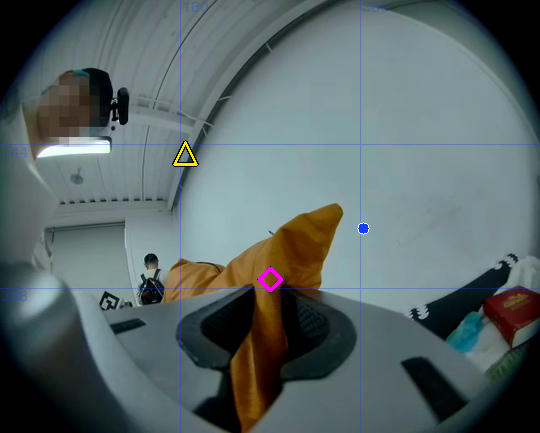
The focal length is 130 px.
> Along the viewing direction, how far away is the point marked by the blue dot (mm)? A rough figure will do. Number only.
384
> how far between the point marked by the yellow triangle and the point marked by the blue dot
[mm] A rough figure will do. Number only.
1907
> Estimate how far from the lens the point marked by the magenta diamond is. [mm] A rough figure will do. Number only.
94
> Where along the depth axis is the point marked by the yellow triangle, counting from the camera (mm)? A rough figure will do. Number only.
1354
